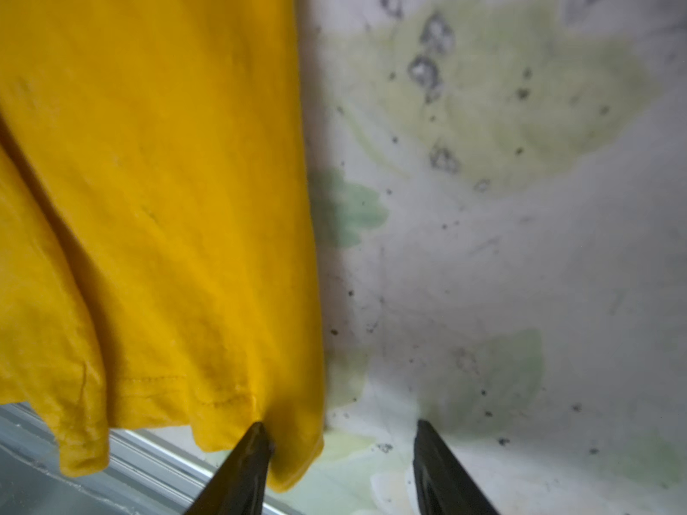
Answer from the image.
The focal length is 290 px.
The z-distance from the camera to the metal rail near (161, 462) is 17 cm.
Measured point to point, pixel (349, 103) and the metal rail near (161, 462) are 21 cm apart.
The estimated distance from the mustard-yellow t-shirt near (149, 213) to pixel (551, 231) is 10 cm.
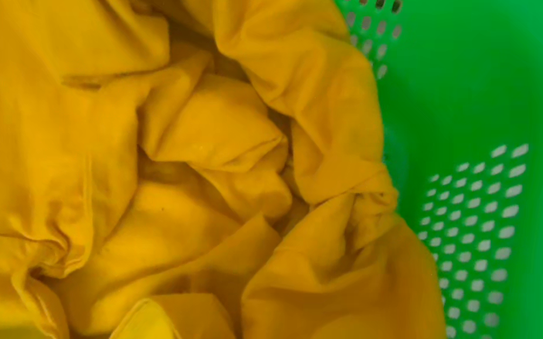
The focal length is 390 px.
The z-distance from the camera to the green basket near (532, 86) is 14 cm.
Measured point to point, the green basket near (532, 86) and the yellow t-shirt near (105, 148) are 17 cm apart.
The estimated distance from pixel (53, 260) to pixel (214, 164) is 9 cm.
